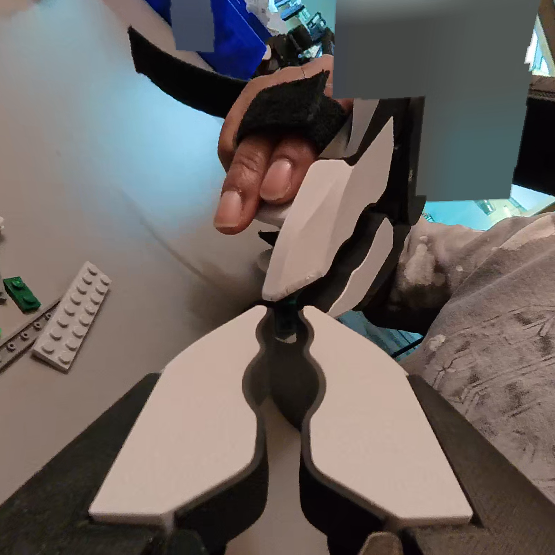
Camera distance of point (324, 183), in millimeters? 143 mm
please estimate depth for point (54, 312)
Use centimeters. 18.4 cm
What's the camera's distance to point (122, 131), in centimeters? 35.4 cm
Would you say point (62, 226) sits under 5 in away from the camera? no
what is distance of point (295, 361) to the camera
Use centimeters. 29.0 cm
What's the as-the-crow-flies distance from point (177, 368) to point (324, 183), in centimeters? 8.5 cm
